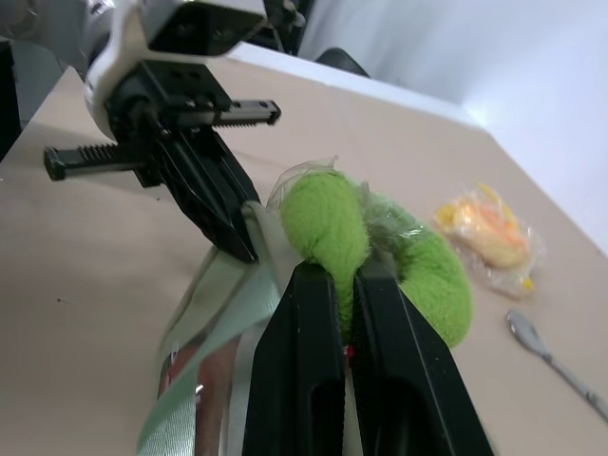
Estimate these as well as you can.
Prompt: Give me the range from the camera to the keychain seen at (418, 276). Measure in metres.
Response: The keychain seen at (418, 276) sits about 0.104 m away.

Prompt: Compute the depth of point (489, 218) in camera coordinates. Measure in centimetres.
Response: Point (489, 218) sits about 40.8 cm away.

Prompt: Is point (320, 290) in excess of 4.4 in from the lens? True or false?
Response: false

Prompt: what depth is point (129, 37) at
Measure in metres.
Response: Maybe 0.157 m.

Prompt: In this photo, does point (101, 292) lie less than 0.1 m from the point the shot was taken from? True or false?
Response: false

